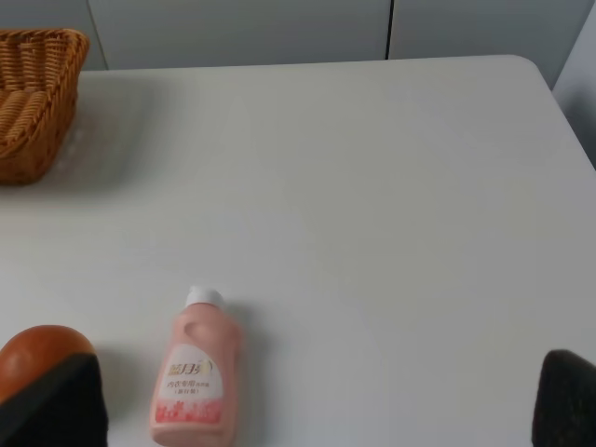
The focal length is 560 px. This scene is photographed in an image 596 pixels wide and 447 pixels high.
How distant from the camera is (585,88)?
2.315 feet

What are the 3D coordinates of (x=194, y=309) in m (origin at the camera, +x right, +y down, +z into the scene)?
(-0.070, 0.057, 0.385)

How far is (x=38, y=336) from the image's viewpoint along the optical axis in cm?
35.4

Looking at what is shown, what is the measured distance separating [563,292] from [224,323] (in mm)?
256

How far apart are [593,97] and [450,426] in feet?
1.672

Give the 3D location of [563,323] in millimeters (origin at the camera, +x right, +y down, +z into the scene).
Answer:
(193, 70, 409)

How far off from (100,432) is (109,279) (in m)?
0.346

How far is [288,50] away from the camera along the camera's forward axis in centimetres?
75.1

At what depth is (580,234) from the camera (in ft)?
1.541

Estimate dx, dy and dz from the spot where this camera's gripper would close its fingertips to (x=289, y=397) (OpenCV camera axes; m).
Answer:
(-0.009, 0.082, 0.255)

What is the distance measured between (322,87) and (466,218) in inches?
9.13

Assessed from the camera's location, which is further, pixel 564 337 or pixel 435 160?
pixel 435 160

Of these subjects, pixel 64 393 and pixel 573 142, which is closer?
pixel 64 393

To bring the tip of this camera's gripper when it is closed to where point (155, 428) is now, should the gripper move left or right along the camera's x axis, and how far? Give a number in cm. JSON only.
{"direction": "left", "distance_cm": 8.7}

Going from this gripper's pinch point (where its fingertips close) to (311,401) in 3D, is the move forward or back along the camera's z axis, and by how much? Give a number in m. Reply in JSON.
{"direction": "forward", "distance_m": 0.252}

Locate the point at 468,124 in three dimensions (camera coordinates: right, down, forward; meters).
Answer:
(0.175, -0.104, 0.572)

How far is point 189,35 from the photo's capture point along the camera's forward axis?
74.7 centimetres

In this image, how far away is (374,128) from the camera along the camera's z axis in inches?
22.47

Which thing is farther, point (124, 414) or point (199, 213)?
point (199, 213)

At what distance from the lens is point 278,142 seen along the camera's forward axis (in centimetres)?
55.7

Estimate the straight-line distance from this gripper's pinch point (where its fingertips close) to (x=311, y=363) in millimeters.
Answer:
279

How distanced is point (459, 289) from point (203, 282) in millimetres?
199

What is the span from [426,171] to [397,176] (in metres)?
0.028

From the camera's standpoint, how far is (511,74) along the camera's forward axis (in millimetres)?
633

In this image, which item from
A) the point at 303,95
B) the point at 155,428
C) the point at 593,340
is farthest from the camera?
the point at 303,95

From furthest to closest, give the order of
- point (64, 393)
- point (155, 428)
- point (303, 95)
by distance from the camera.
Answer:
1. point (303, 95)
2. point (155, 428)
3. point (64, 393)

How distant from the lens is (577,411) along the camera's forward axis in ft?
0.333
